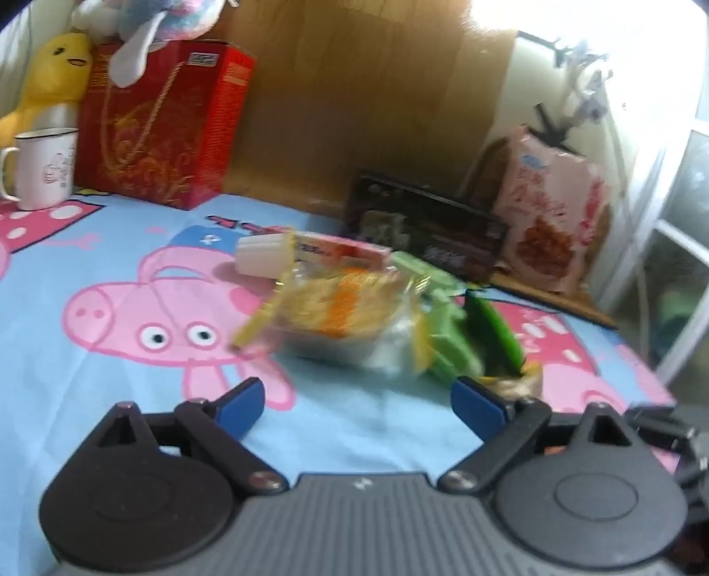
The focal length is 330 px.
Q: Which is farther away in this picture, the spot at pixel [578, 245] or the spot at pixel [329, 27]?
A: The spot at pixel [578, 245]
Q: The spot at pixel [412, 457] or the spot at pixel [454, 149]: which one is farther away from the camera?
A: The spot at pixel [454, 149]
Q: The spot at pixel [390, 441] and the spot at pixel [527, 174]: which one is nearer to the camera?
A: The spot at pixel [390, 441]
